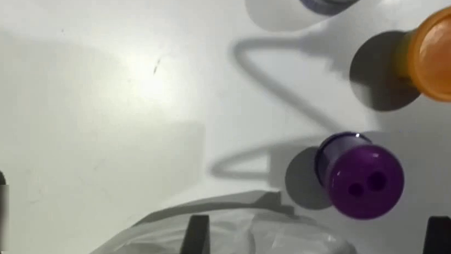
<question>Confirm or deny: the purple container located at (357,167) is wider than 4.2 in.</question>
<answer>No.</answer>
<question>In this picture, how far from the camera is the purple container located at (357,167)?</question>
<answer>0.233 m.</answer>
